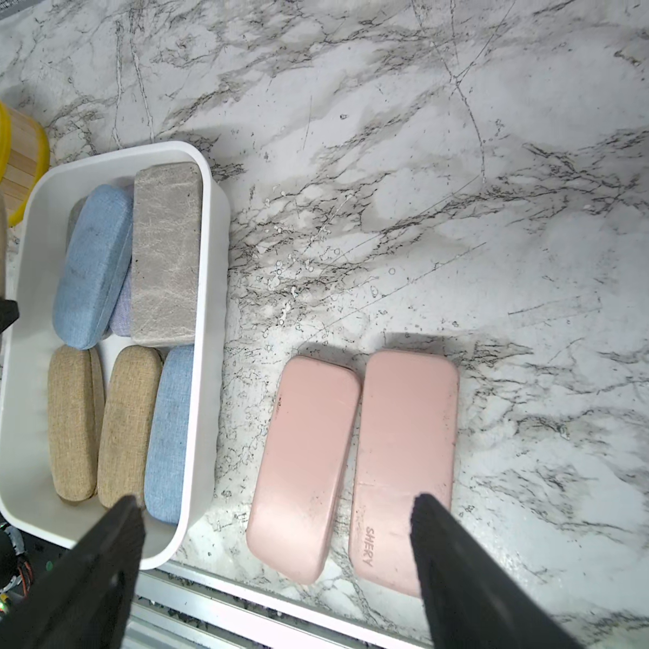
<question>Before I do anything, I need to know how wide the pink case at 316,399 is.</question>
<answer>2.7 inches, roughly.</answer>
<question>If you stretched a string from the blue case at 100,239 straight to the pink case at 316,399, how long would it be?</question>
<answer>Roughly 10.0 inches.</answer>
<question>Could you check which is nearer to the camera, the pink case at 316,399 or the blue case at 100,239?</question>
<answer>Closer: the pink case</answer>
